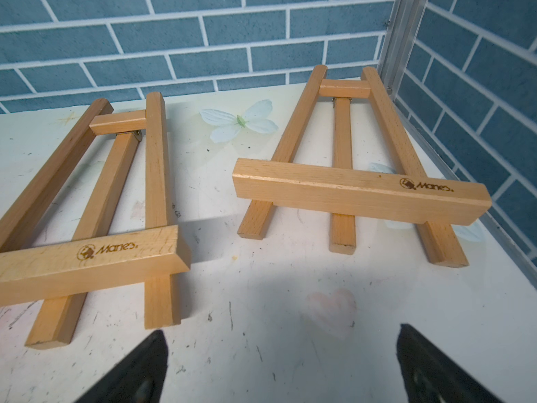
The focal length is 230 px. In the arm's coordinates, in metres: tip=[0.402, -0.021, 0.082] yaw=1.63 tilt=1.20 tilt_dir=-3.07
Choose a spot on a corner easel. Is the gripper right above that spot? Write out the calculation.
Corner easel: at (434, 203)
Where the gripper would land: (281, 369)
Gap right in the image ≈ 0.115 m
Gap up in the image ≈ 0.091 m
Image right, in the arm's axes = (cos(yaw), sin(yaw)) = (cos(1.63), sin(1.63)) = (-0.059, 0.998)
Image up, in the arm's axes = (-sin(yaw), cos(yaw)) = (-0.998, -0.059)
Move = gap right × image right + gap up × image up = 0.115 × (-0.059, 0.998) + 0.091 × (-0.998, -0.059) = (-0.098, 0.109) m
New position = tip + move = (0.402, -0.021) + (-0.098, 0.109) = (0.304, 0.088) m
Distance to move = √((-0.098)² + 0.109²) = 0.147 m
Lined up (within 0.02 m)? 0.147 ≥ 0.02, so no
